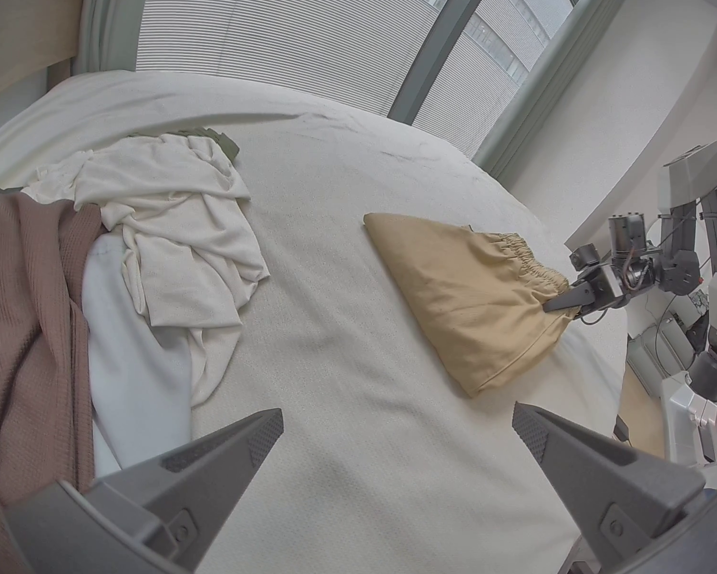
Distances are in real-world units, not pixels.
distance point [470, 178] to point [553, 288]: 73.1 cm
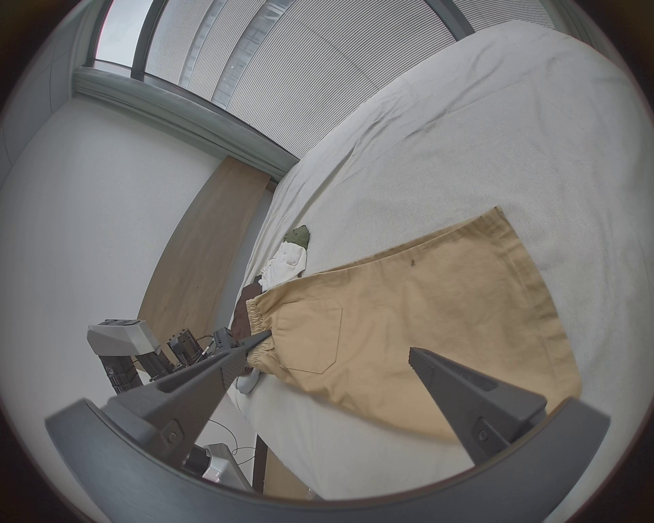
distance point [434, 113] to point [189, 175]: 141.3 cm
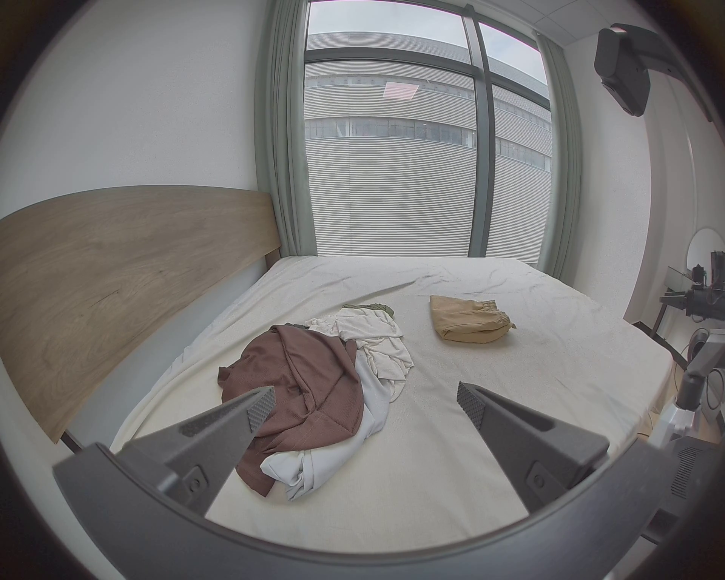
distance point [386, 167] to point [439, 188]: 45.0 cm
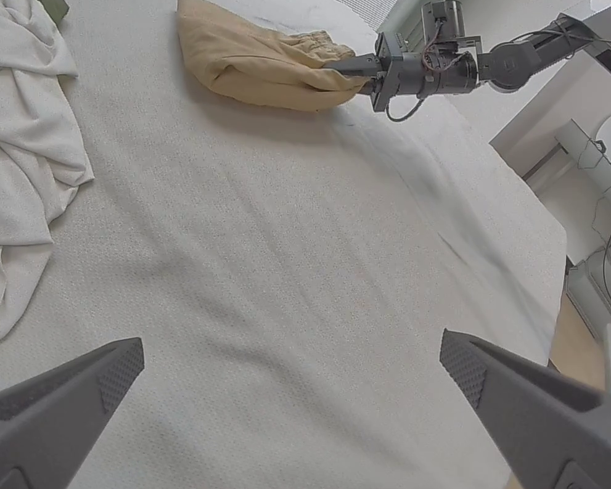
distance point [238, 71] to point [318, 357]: 26.3 cm
